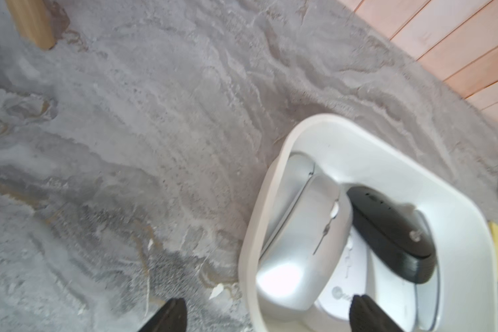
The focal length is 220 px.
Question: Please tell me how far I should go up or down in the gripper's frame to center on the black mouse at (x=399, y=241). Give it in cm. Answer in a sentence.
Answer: Shift 4.3 centimetres down.

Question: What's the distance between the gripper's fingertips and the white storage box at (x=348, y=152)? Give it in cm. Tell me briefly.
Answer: Around 14.5 centimetres, I'd say.

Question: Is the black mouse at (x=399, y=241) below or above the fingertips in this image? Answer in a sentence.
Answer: In the image, the black mouse at (x=399, y=241) is above the fingertips.

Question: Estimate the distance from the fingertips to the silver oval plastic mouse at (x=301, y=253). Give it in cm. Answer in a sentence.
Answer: I estimate 7.0 centimetres.

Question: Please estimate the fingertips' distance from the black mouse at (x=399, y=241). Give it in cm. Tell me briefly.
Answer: Something like 14.5 centimetres.

